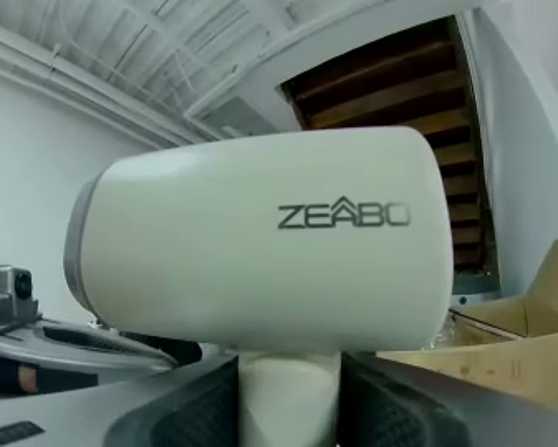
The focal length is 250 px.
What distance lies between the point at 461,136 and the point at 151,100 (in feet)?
9.238

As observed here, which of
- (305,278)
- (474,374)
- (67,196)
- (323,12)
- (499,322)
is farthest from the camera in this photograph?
(67,196)

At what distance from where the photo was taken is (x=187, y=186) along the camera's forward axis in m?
0.072

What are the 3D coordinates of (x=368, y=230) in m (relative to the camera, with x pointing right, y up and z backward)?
(0.022, -0.002, -0.059)

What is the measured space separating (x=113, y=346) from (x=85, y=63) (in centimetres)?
273.6

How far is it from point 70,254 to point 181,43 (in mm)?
2008

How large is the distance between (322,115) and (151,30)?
59.91 inches

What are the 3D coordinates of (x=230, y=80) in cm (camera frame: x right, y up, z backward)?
(-36.1, 105.0, -169.3)

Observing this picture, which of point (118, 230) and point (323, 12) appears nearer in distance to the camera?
point (118, 230)

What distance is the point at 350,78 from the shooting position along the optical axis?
1.647 m

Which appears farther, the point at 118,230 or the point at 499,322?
the point at 499,322

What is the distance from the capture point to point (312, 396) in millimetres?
73

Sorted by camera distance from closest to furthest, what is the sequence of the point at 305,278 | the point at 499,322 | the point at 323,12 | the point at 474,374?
1. the point at 305,278
2. the point at 474,374
3. the point at 499,322
4. the point at 323,12

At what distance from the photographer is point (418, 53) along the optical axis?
133.7cm

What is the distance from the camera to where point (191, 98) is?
224.5cm

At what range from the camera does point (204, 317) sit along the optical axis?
71 mm

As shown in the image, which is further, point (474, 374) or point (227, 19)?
point (227, 19)

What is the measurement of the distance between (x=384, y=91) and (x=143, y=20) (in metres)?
1.795

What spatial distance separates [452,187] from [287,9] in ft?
6.208

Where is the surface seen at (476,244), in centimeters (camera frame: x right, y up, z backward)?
(193.9, -19.6, -204.9)

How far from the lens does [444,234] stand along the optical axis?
0.188 ft

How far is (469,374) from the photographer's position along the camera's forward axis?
1.482ft

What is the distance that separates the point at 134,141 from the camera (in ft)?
7.678
